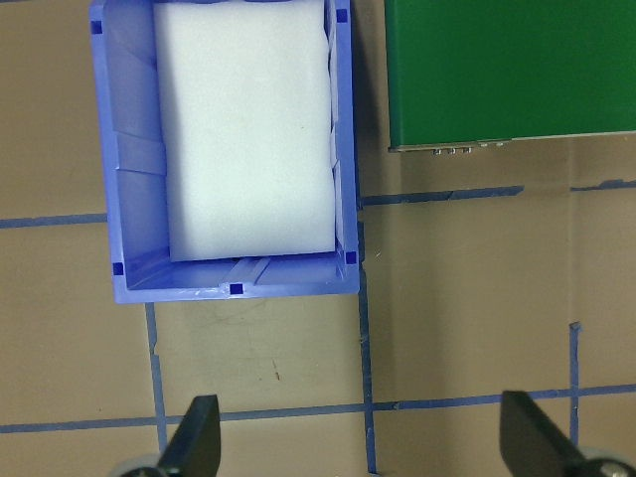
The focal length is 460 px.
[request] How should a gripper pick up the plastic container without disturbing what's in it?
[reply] Grip it firmly by its rim and keep it level while lifting.
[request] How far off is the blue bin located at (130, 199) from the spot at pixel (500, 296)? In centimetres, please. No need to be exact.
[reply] approx. 40cm
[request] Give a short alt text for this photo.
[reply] Blue bin with white padding on a taped brown surface
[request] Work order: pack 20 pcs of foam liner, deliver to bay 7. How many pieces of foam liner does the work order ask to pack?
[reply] 20 pcs
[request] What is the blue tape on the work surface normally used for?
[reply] Marking out areas or sticking things down
